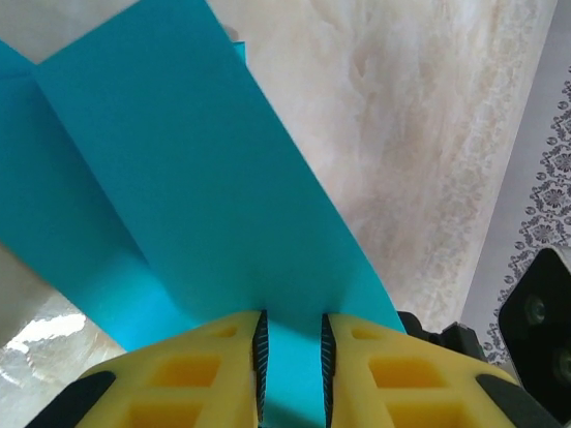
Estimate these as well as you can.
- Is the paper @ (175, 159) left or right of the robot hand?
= left
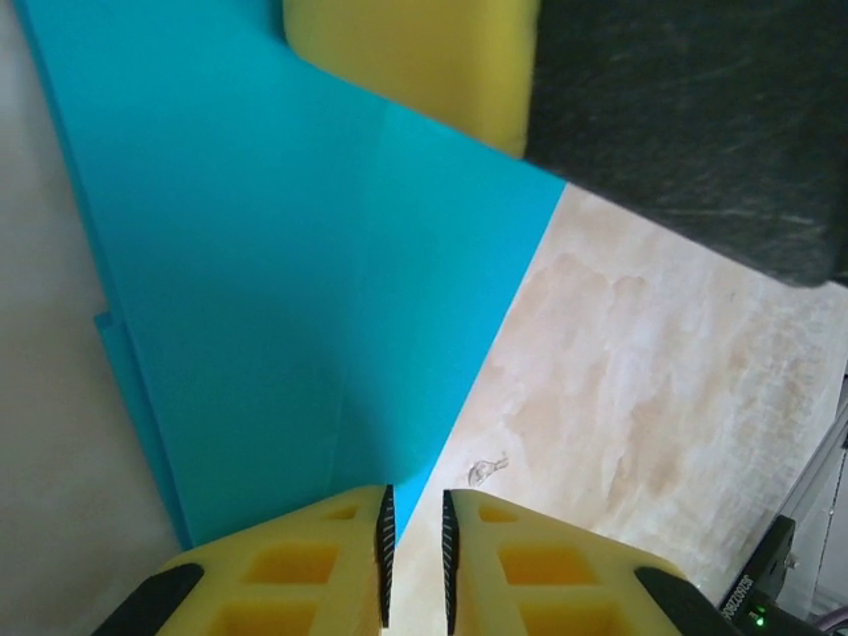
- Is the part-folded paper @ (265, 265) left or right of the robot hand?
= left
